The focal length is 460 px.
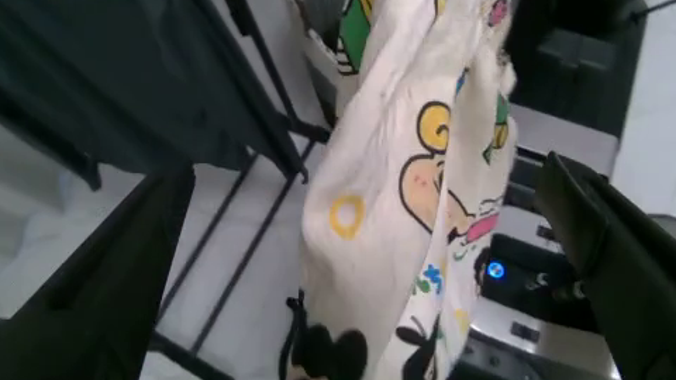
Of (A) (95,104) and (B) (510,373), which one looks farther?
(A) (95,104)

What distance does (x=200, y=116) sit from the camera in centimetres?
81.7

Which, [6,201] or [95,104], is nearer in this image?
[95,104]

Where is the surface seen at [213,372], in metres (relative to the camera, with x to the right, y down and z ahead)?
(-0.315, 0.463, 1.156)

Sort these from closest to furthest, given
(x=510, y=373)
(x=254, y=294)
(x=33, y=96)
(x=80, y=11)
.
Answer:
(x=510, y=373)
(x=80, y=11)
(x=33, y=96)
(x=254, y=294)

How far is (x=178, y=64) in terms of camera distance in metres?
0.632

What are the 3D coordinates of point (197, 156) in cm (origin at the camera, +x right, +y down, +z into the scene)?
(-27.8, -6.6, 90.5)

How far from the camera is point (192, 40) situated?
61.0cm

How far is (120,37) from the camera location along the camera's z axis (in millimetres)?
607

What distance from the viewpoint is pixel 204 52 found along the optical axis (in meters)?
0.641

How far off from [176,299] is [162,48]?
2.701 feet

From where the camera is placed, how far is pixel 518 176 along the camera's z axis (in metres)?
0.487

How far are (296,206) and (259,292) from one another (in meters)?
0.257

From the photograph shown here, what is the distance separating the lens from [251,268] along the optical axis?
1.253 meters

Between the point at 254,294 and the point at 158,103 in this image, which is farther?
the point at 254,294

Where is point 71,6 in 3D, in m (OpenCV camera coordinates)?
(-0.331, -0.229, 0.552)

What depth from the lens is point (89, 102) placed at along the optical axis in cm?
71.1

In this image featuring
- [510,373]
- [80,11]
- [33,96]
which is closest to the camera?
[510,373]

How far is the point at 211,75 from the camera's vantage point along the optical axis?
0.675 meters

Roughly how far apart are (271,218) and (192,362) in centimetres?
42.4

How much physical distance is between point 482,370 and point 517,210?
0.541 feet

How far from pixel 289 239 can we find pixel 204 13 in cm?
76.6

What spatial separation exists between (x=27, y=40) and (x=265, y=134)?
0.417 meters
